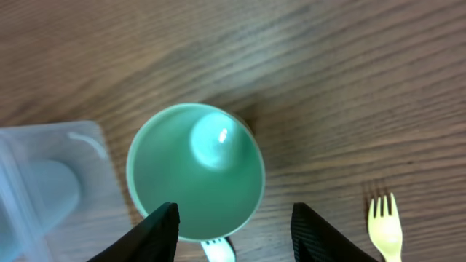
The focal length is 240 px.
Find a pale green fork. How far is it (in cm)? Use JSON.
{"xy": [384, 225], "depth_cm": 19.5}
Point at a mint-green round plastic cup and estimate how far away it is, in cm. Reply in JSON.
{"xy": [194, 164], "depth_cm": 19.1}
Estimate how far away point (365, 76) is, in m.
0.183
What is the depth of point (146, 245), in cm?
6.5
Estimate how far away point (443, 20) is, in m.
0.170
